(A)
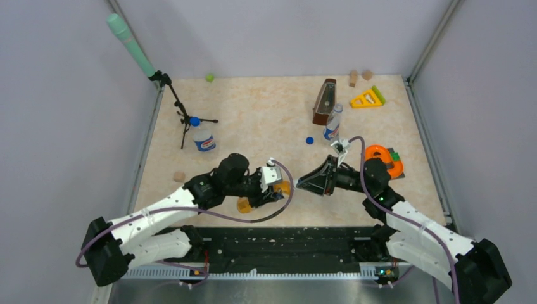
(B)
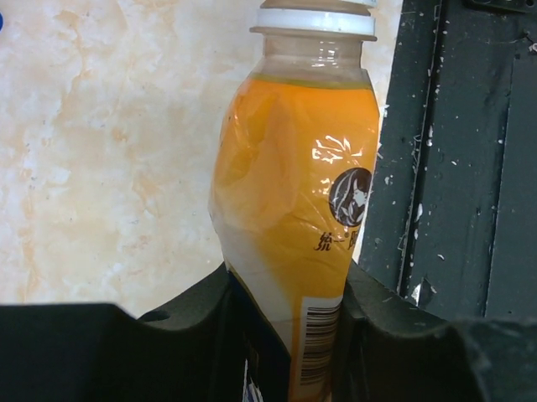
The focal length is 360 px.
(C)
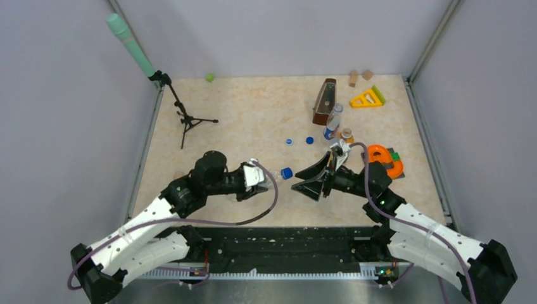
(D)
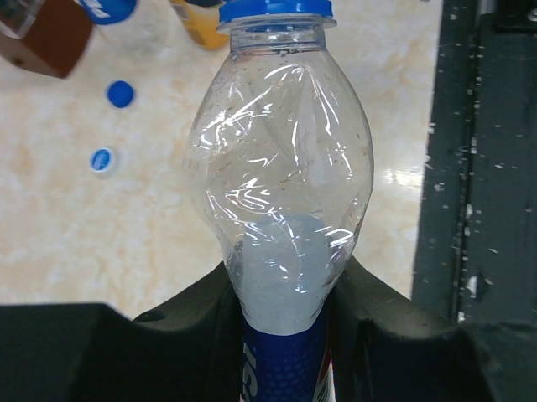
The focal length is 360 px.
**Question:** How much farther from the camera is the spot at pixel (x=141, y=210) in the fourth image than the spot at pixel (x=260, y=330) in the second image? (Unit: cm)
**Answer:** 29.8cm

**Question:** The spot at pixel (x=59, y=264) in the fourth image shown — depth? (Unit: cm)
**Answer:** 39.6cm

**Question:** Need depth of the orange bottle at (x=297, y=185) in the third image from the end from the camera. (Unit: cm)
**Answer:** 7.7cm

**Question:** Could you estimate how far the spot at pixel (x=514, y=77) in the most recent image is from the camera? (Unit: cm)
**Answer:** 33.1cm

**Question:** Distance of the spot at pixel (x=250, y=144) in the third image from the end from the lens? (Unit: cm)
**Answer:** 8.4cm

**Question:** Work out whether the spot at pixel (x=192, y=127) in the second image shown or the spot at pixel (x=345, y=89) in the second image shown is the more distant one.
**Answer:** The spot at pixel (x=192, y=127) in the second image shown

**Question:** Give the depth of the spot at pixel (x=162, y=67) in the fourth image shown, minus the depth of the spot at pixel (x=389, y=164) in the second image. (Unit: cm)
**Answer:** 13.6cm

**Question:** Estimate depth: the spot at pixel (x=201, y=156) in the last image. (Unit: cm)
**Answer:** 9.4cm

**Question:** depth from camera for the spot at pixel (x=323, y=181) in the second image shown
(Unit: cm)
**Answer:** 7.6cm

